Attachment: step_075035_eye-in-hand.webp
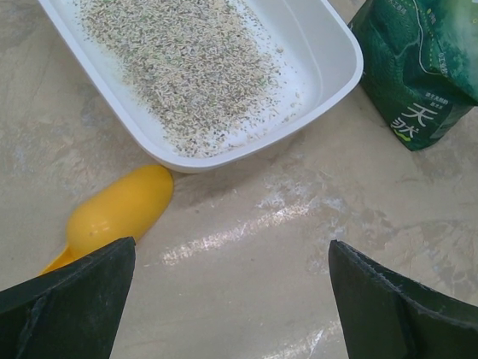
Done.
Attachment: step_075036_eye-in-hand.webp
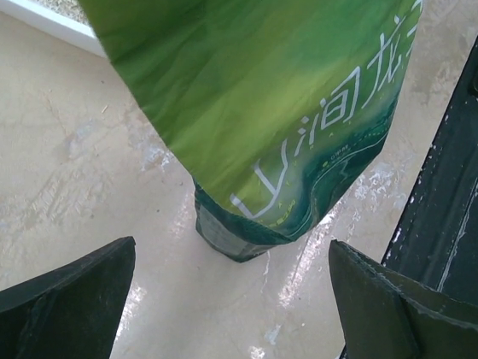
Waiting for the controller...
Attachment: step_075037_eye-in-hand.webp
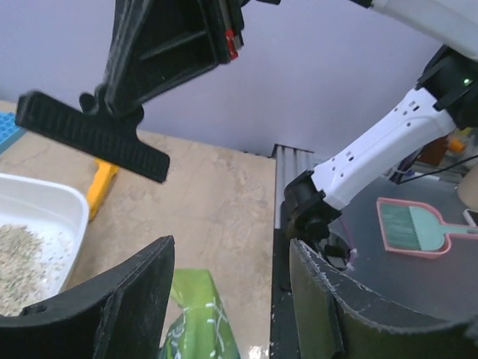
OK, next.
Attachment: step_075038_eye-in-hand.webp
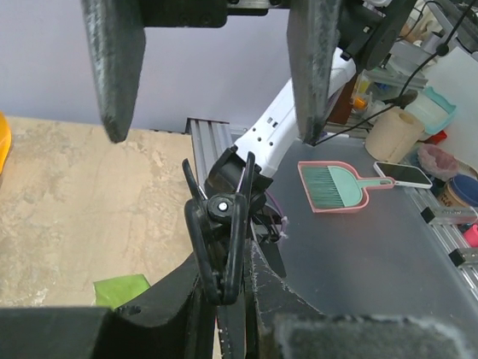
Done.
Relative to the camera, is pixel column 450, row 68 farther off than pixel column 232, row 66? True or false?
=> True
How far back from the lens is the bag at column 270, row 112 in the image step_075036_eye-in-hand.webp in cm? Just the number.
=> 13.2
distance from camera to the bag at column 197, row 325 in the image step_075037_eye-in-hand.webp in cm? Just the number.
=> 29.4
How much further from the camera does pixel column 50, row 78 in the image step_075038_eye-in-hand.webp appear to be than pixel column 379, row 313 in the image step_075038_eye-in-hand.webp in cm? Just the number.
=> 11.4
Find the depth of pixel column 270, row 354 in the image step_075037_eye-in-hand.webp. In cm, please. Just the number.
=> 45.9
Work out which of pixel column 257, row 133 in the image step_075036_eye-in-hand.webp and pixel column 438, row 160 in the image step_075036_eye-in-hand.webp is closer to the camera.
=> pixel column 257, row 133 in the image step_075036_eye-in-hand.webp
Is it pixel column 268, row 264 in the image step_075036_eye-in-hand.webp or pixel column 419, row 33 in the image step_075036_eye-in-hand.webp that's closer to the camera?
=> pixel column 268, row 264 in the image step_075036_eye-in-hand.webp
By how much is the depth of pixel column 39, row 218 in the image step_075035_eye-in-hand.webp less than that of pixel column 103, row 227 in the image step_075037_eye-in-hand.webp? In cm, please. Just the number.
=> 24.8
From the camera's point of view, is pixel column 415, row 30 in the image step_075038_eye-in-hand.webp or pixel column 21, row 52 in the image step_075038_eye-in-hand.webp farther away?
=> pixel column 415, row 30 in the image step_075038_eye-in-hand.webp
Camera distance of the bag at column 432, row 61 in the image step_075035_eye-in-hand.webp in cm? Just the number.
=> 33.3
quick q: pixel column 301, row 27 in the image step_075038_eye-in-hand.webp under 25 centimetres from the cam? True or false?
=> True
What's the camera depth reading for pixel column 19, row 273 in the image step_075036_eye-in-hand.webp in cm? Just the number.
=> 31.9
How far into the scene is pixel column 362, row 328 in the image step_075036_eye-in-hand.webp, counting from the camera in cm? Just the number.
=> 10.4
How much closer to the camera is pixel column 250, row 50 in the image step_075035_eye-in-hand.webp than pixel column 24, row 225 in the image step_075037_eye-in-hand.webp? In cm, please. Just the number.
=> 9.9
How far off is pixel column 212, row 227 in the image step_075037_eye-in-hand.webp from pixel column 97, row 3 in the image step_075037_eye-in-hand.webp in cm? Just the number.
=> 47.8
